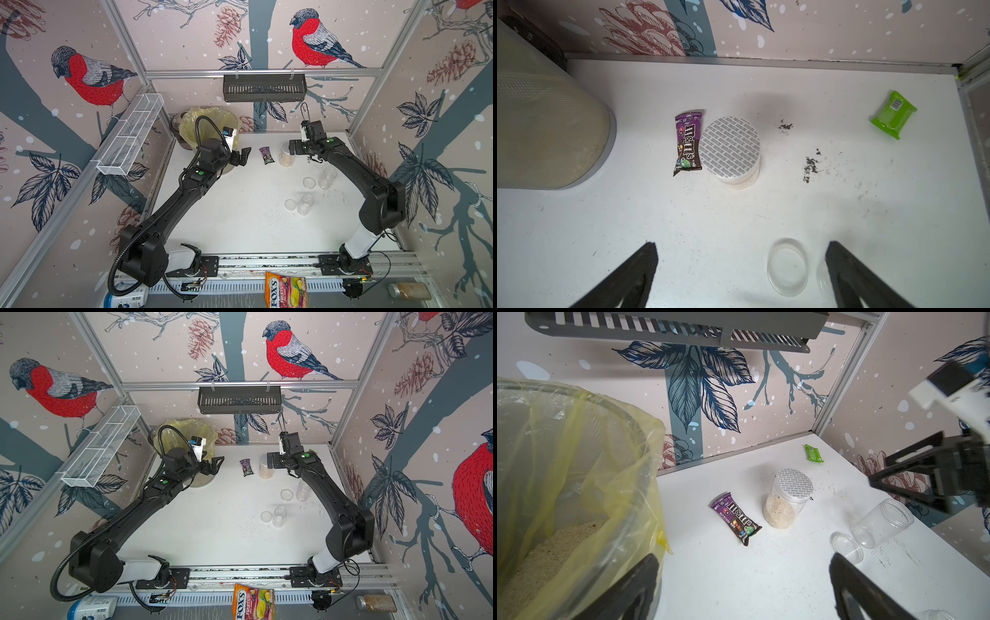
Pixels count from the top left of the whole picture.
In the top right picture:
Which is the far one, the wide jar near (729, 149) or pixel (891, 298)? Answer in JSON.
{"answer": "wide jar near (729, 149)"}
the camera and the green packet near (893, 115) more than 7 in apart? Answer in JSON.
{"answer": true}
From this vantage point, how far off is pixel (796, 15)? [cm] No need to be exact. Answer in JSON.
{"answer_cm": 34}
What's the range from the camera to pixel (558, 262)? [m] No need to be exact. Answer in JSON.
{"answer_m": 0.33}
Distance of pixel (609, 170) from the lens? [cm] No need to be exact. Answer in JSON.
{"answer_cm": 37}
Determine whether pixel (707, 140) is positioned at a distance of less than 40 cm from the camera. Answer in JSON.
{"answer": true}
